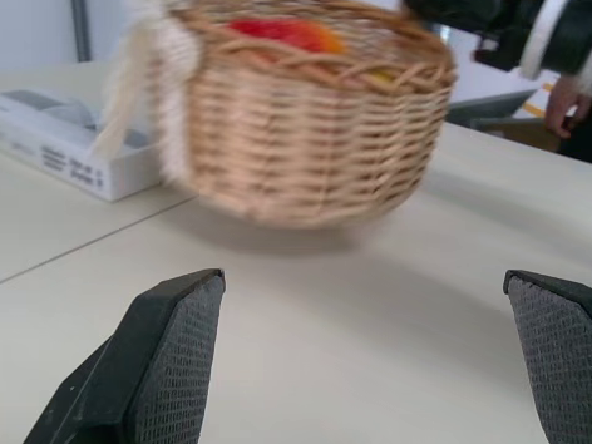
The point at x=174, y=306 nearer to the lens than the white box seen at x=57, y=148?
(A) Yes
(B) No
(A)
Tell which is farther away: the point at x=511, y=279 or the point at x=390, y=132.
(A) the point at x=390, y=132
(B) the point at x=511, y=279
(A)
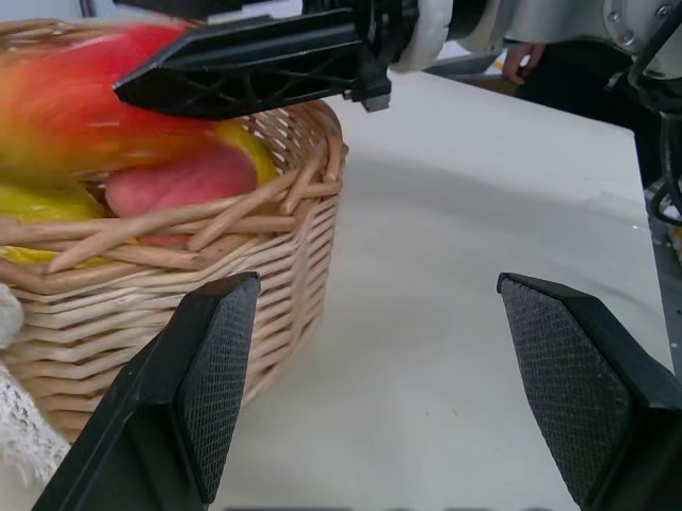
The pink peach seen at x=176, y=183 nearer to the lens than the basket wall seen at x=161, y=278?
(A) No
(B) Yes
(A)
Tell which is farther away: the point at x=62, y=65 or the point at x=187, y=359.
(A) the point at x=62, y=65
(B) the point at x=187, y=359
(A)
